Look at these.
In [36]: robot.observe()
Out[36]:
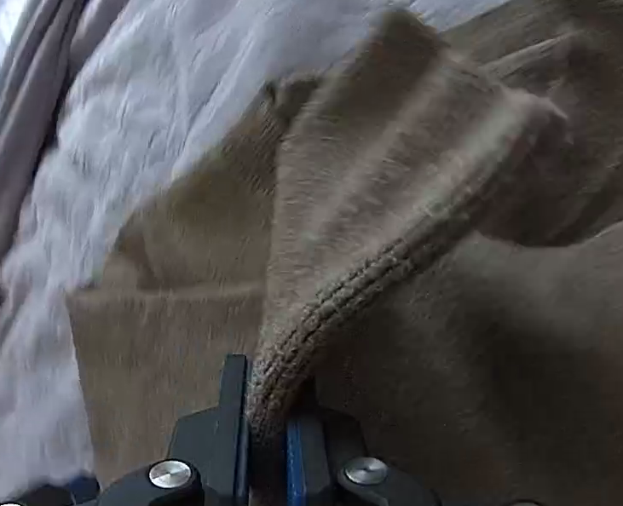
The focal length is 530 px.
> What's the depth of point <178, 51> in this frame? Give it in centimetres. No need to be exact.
35
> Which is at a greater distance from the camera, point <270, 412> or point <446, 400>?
point <446, 400>
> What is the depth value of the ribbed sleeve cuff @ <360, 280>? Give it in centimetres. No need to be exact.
9
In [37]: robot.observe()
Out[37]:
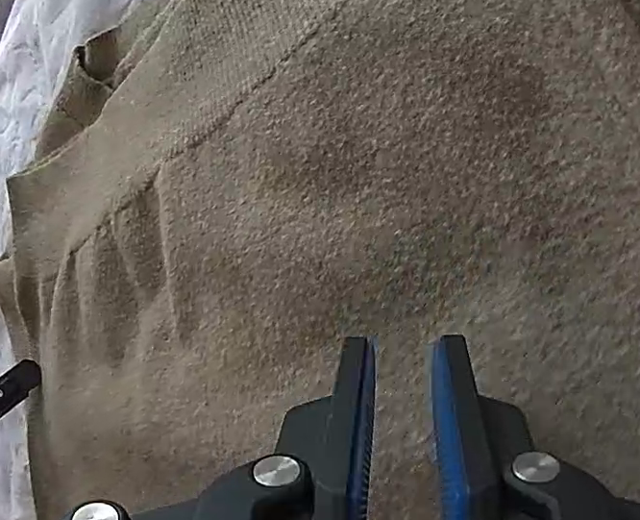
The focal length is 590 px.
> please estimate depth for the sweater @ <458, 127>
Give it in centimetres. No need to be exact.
14
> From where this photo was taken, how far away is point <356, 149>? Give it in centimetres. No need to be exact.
16
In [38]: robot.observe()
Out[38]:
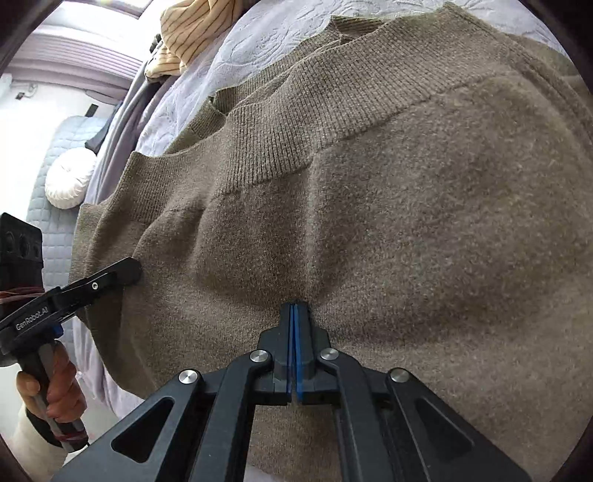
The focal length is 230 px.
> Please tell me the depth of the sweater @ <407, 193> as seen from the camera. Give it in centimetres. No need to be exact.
8
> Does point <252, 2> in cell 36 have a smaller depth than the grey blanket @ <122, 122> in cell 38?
yes
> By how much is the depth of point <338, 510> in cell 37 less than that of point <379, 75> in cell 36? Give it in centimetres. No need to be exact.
5
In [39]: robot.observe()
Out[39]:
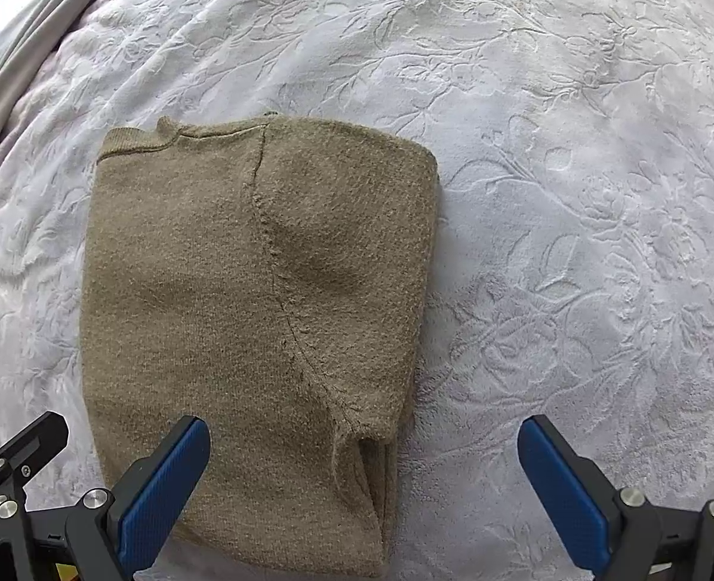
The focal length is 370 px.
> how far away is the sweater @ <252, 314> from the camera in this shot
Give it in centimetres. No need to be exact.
17
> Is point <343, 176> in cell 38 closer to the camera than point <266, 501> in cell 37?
no
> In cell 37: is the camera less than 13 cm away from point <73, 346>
no
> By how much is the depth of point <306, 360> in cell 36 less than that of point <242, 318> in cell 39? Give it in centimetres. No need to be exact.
8
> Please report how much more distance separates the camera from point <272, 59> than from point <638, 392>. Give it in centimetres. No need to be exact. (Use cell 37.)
8
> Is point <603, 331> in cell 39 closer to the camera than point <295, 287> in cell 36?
no
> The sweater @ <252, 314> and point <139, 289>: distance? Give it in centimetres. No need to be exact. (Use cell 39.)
7
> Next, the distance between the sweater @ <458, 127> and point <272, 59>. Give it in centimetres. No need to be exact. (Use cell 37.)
8
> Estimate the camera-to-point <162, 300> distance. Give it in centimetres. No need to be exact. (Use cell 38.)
13
